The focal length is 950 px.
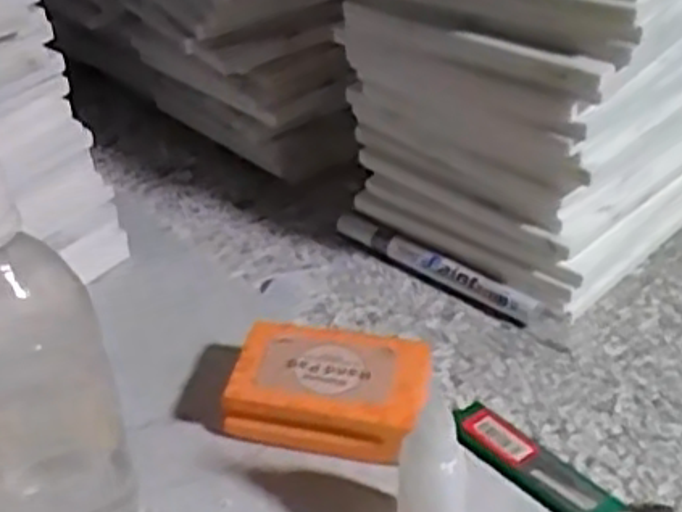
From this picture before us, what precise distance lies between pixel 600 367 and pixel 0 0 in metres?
0.362

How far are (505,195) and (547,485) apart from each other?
160 millimetres

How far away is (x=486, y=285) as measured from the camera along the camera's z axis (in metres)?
0.553

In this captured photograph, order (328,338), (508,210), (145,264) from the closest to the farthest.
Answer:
(328,338)
(508,210)
(145,264)

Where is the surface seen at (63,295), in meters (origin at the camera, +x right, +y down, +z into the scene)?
(-0.095, 0.014, 0.318)

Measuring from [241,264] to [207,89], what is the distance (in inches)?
5.46

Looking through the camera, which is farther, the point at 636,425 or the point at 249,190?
the point at 249,190

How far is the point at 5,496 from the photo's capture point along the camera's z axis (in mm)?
355

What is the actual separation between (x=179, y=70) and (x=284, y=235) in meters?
0.146

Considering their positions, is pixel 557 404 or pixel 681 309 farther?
pixel 681 309

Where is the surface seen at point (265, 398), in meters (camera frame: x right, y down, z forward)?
(-0.036, 0.068, 0.449)

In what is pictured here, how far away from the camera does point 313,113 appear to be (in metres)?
0.647

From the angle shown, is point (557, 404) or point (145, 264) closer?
point (557, 404)

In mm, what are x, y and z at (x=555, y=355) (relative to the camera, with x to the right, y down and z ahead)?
(116, 54, 527)

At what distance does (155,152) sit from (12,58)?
239 mm

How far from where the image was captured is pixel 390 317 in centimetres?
55.8

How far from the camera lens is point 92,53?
792mm

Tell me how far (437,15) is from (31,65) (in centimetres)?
21.4

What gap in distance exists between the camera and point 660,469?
465 mm

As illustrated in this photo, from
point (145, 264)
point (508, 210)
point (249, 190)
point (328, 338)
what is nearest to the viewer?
point (328, 338)

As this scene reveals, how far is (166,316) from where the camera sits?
1.792ft

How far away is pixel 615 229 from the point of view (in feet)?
1.781

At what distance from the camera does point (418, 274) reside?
57.6 centimetres
